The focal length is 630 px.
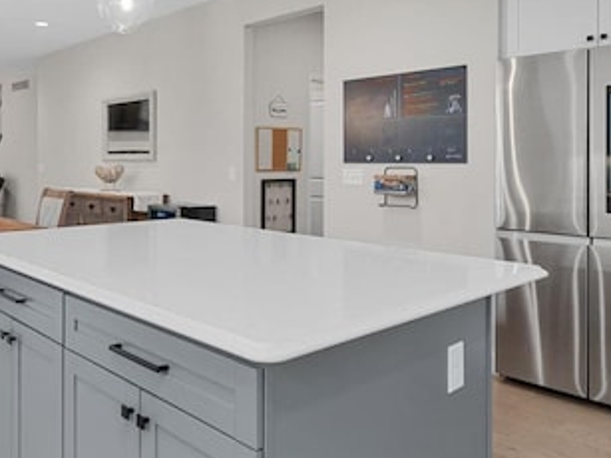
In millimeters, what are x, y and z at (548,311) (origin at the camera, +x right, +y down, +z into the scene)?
(1203, 414, 3519)

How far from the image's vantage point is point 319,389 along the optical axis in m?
1.24

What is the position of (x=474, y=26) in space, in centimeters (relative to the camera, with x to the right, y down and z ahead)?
(93, -115, 376)

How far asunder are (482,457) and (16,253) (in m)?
1.44

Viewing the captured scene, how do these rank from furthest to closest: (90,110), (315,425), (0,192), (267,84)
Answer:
(0,192) → (90,110) → (267,84) → (315,425)

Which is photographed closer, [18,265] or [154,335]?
[154,335]

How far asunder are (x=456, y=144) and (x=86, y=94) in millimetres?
4586

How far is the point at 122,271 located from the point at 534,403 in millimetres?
2539

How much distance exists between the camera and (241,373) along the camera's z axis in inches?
44.3

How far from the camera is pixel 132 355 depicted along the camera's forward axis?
4.41 feet

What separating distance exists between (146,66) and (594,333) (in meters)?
4.50

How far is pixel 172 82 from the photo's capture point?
575 centimetres

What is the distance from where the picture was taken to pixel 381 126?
4.19 meters

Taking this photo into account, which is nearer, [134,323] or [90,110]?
[134,323]

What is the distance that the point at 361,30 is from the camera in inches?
168

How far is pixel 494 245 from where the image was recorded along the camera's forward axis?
12.3 feet

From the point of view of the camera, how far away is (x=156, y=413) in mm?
1307

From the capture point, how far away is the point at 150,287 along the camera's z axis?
1.44 metres

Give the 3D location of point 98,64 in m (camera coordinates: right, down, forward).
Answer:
(-2.30, -1.83, 6.65)

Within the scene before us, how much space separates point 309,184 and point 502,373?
8.12 ft

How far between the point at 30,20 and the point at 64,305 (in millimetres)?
5140

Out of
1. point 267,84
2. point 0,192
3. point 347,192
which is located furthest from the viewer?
point 0,192

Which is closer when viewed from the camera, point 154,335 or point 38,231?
point 154,335
